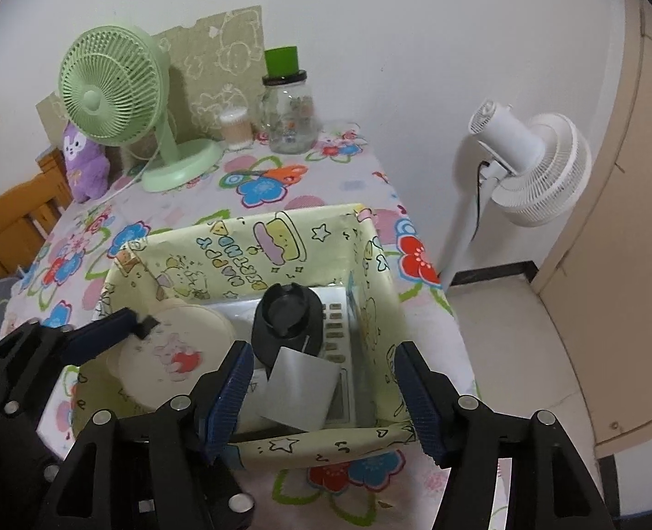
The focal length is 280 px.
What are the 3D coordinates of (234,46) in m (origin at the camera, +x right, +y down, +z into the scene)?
(-0.173, -0.419, 0.401)

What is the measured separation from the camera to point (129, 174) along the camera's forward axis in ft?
1.647

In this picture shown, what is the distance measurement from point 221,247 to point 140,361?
0.101m

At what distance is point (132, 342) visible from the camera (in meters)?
0.133

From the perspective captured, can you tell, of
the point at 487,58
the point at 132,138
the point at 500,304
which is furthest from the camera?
the point at 500,304

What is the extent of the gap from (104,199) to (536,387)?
57.00 inches

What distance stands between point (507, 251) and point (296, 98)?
1.039 m

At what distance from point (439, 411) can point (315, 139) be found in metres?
0.481

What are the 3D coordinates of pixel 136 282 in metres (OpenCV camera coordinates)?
(-0.150, 0.013, 0.188)

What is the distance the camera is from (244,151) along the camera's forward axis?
48.5 cm

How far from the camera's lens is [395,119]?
560 millimetres

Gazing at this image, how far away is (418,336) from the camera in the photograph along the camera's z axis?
0.228 meters

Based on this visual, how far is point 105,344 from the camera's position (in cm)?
11.9

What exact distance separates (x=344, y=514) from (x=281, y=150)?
48.7cm

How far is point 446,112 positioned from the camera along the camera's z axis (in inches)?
21.55

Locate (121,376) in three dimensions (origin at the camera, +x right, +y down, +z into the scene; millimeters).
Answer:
(-114, 61, 118)

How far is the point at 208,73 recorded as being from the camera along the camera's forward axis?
43.2 centimetres

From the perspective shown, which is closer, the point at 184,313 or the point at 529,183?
the point at 184,313

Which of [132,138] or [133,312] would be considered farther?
[132,138]

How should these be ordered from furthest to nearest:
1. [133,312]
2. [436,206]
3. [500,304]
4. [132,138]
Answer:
[500,304] → [436,206] → [132,138] → [133,312]

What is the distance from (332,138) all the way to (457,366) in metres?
0.439

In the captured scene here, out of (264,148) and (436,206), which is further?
(436,206)

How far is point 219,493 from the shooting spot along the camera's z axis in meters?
0.063
